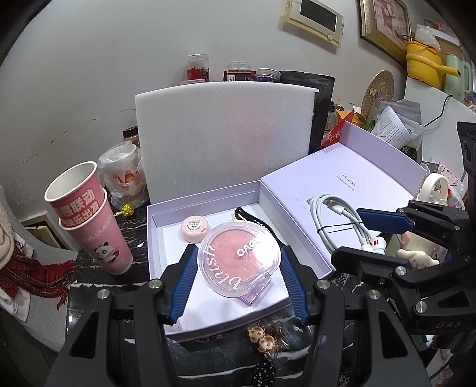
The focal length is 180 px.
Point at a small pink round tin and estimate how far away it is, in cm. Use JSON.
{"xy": [194, 228], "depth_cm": 29.9}
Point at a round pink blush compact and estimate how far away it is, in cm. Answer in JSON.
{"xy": [240, 263], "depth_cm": 11.3}
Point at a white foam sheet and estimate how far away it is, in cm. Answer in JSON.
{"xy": [226, 137], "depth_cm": 31.8}
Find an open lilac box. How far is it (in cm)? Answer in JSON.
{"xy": [198, 316], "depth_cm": 20.8}
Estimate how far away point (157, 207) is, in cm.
30.4
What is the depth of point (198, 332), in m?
0.16
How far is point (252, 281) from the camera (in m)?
0.11
